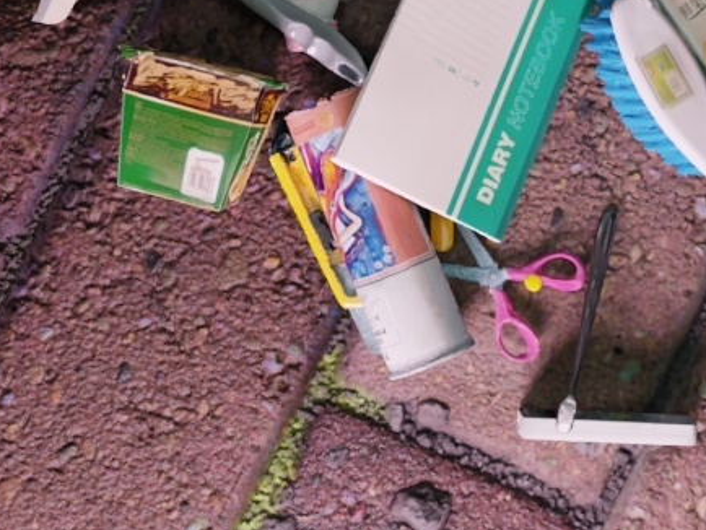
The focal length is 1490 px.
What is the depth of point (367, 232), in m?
1.091
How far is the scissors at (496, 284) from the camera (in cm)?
115.8
